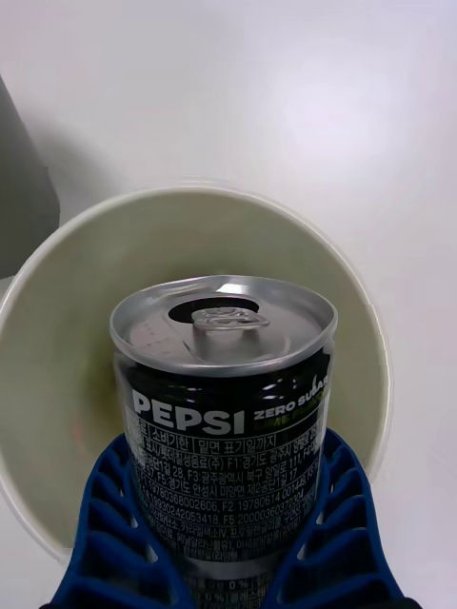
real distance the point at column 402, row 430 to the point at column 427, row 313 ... 5.7 inches
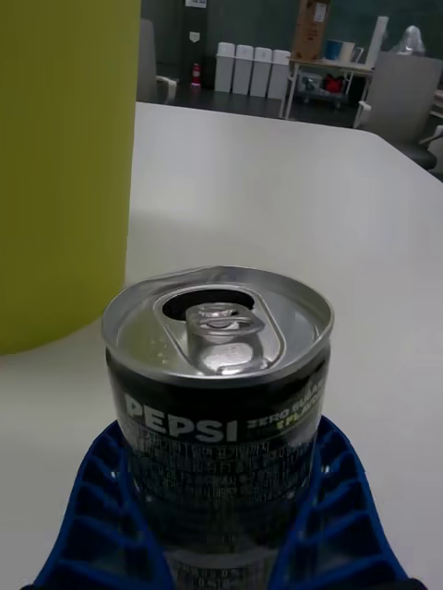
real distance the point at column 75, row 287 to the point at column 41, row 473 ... 3.9 inches
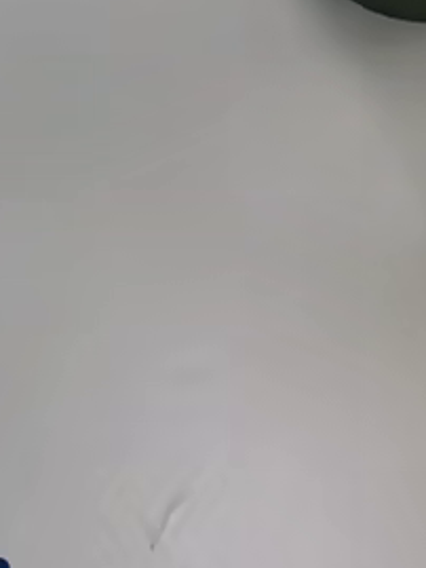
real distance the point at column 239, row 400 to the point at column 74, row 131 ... 7.2 inches
